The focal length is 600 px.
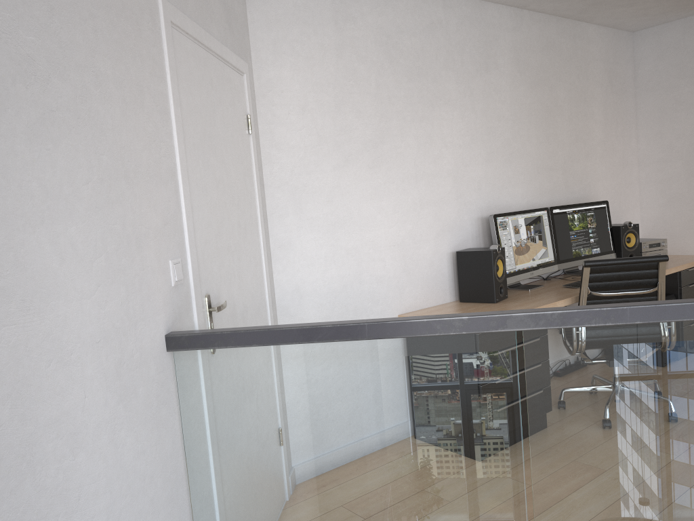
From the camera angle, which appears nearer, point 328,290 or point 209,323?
point 209,323

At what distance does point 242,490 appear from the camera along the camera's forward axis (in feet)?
5.89

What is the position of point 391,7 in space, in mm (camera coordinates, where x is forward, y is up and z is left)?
(3510, 1474, -259)

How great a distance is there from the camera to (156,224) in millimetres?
1755

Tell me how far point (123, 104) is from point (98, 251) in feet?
1.42

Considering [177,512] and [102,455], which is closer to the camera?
[102,455]

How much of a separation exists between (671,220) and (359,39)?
11.2ft

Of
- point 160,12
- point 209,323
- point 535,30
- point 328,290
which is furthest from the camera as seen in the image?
point 535,30

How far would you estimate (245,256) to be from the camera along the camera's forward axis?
102 inches

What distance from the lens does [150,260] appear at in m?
1.70

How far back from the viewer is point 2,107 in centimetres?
113

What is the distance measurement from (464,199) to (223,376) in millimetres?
2558

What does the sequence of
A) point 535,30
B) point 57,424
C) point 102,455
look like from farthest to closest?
1. point 535,30
2. point 102,455
3. point 57,424

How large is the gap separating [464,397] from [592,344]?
374mm

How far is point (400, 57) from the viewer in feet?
11.7

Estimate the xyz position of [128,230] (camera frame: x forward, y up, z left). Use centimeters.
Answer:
(158, 8, 58)

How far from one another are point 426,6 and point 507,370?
275 centimetres

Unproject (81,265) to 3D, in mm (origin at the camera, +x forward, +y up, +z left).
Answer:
(1354, -11, 598)

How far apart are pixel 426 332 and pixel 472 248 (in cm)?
233

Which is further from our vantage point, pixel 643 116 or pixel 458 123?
pixel 643 116

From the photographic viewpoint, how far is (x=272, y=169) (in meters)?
3.04

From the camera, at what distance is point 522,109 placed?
169 inches

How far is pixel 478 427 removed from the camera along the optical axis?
66.6 inches
